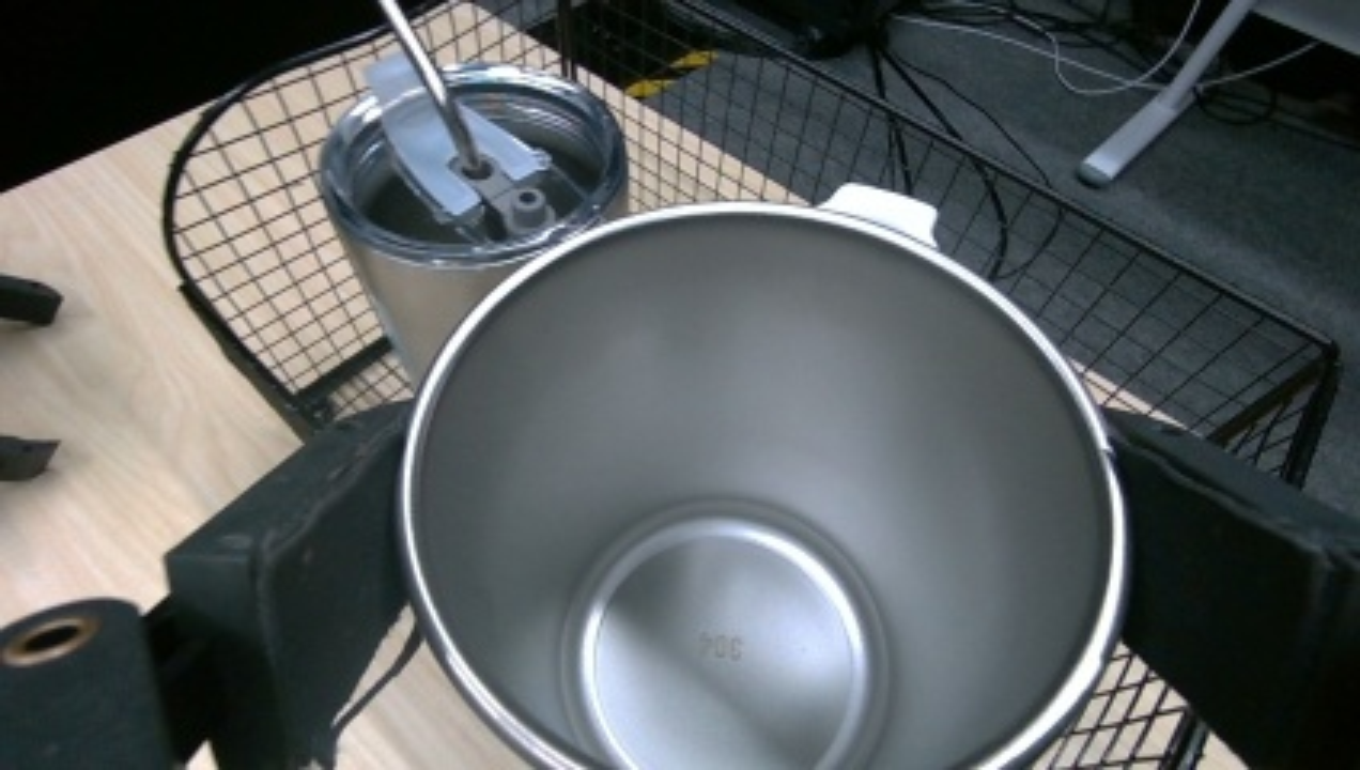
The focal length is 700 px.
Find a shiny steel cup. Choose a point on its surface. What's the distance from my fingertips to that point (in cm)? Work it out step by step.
Where the fingertips would meet: at (733, 425), depth ≈ 11.2 cm
Shiny steel cup: at (765, 495), depth ≈ 13.0 cm
Ahead = object depth − fingertip depth = 13.0 − 11.2 = 1.8 cm
Right of the fingertips ≈ 0.7 cm
Down from the fingertips ≈ 1.4 cm
Distance = √(ahead² + right² + down²) = √(1.8² + 0.7² + 1.4²) = 2.4 cm
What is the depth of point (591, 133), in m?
0.21
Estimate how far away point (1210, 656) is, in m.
0.07
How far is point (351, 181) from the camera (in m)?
0.19
